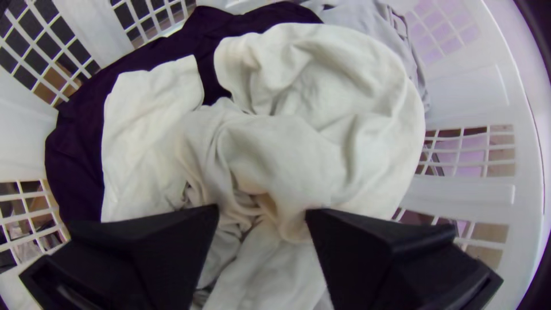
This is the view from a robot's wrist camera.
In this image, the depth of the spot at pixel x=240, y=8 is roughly 0.228 metres.
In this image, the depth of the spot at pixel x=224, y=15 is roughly 0.195 metres.
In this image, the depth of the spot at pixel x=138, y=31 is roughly 0.169 metres.
